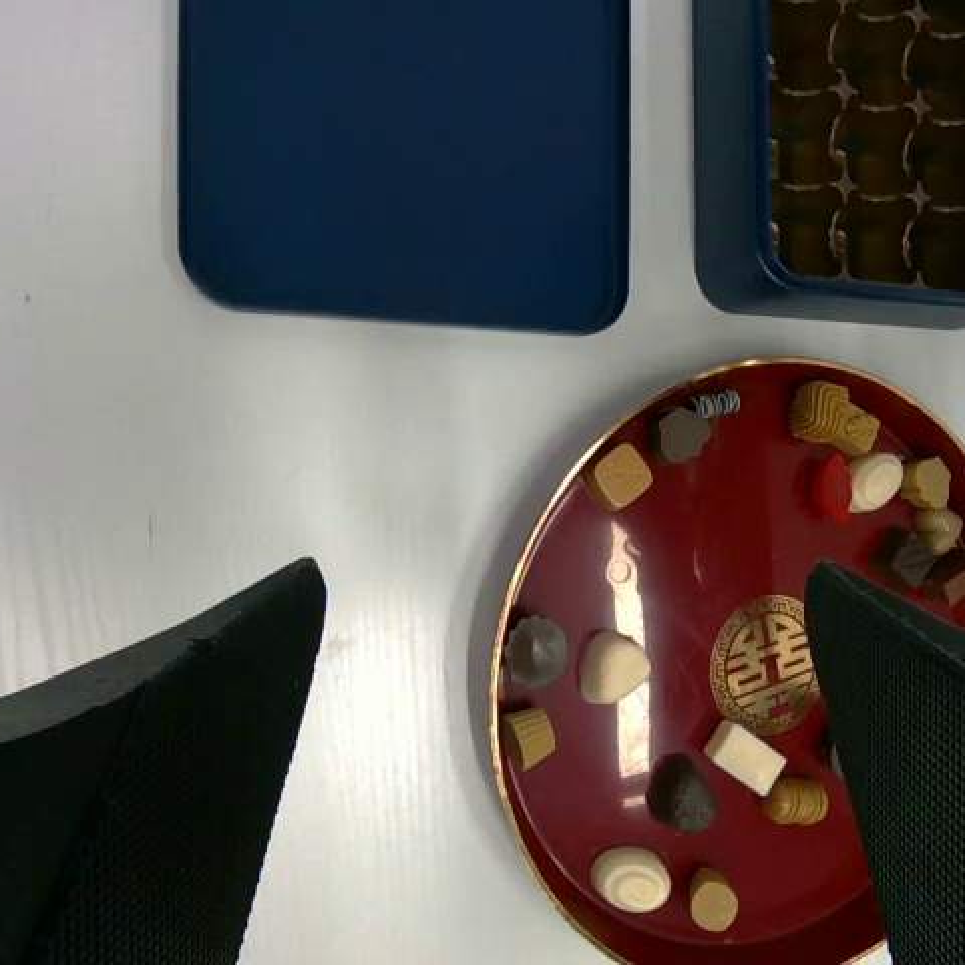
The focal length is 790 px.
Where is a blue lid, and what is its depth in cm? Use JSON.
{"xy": [393, 159], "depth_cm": 33.3}
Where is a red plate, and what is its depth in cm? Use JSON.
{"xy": [714, 551], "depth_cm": 38.4}
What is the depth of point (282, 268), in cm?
31.9
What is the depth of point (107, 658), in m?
0.098
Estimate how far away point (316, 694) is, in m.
0.323
